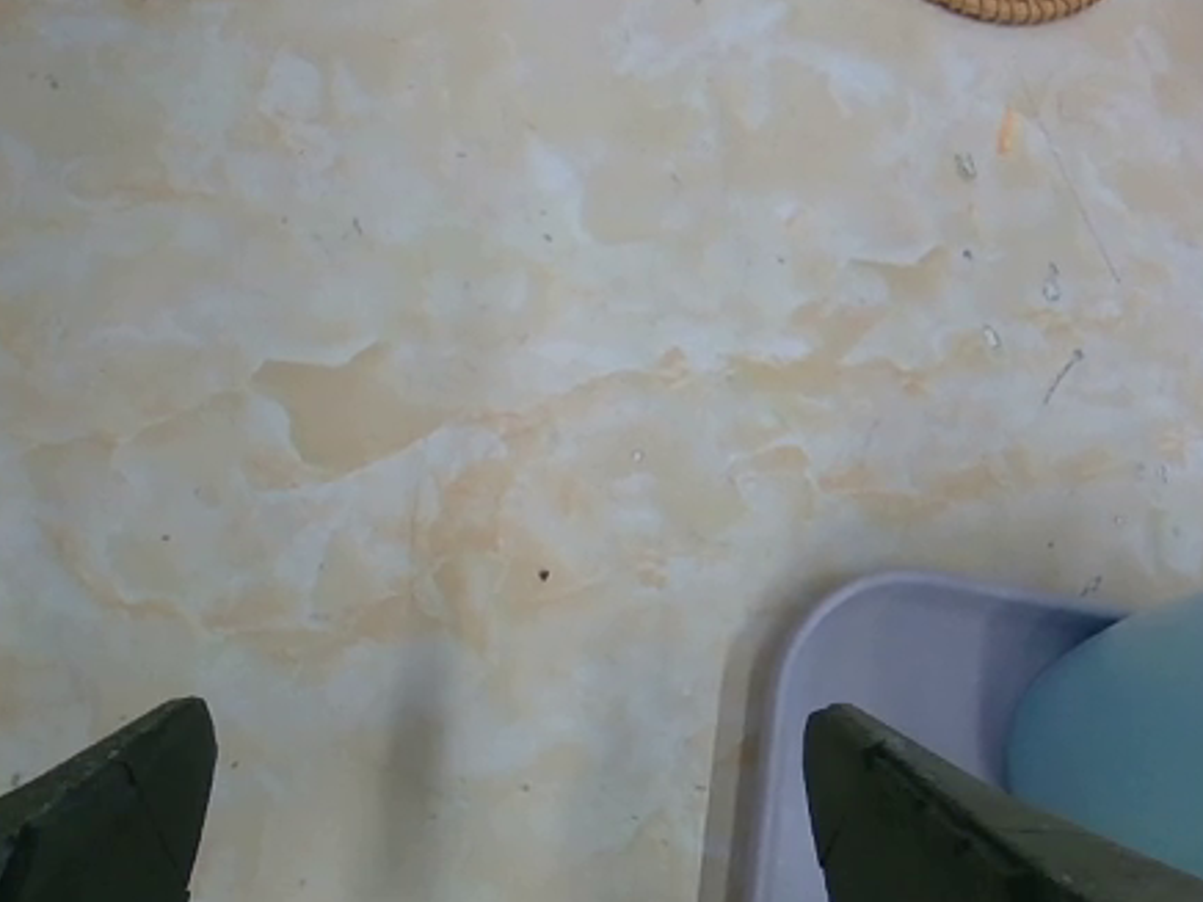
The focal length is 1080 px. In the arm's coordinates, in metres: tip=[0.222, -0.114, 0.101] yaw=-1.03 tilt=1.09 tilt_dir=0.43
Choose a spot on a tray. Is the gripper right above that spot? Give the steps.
Tray: at (939, 655)
Going straight down, the gripper lands at: (434, 765)
Error right in the image: about 0.120 m
Error up in the image: about 0.026 m
Image right, in the arm's axes = (cos(yaw), sin(yaw)) = (cos(-1.03), sin(-1.03)) = (0.515, -0.857)
Image up, in the arm's axes = (-sin(yaw), cos(yaw)) = (0.857, 0.515)
Move = error right * image right + error up * image up = 0.120 * (0.515, -0.857) + 0.026 * (0.857, 0.515) = (0.084, -0.089) m
New position = tip + move = (0.222, -0.114) + (0.084, -0.089) = (0.306, -0.203) m
Distance to move = sqrt(0.084^2 + (-0.089)^2) = 0.122 m
Lined up (within 0.02 m)? 0.122 >= 0.02, so no
